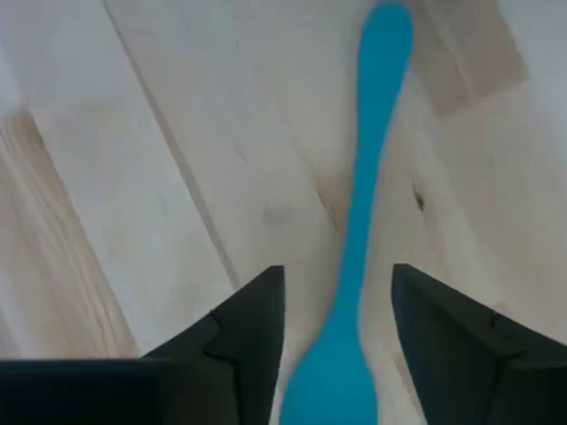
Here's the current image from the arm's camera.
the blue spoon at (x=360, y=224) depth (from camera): 14.3 cm.
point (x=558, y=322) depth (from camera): 13.7 cm.
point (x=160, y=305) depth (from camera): 15.1 cm.
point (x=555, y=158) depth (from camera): 13.6 cm.
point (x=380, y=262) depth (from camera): 14.3 cm.
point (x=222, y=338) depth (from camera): 6.5 cm.
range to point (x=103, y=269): 15.3 cm.
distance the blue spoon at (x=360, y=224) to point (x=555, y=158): 7.7 cm.
